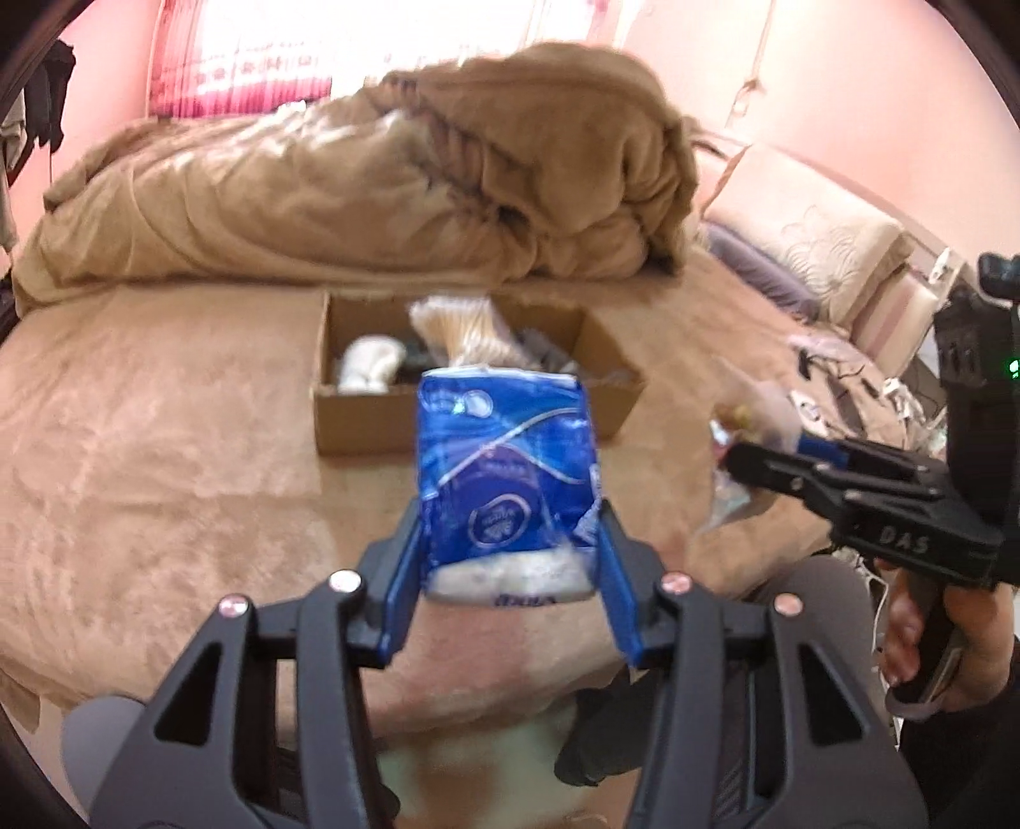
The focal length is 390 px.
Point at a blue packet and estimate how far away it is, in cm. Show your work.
Position in the image: (508, 462)
Edges: (419, 489), (599, 482)
Size in the image = sqrt((599 - 419)^2 + (489 - 482)^2) = 180 px
Physical size ≈ 5.4 cm
Depth = focal length * physical size / size in the image = 390 * 5.4 / 180 = 11.7 cm
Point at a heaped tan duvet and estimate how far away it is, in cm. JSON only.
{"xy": [550, 159], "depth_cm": 39.1}
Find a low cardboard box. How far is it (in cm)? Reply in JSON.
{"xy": [352, 424], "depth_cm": 24.4}
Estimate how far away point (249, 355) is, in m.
0.32
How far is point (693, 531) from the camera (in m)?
0.30
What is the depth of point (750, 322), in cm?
71.0
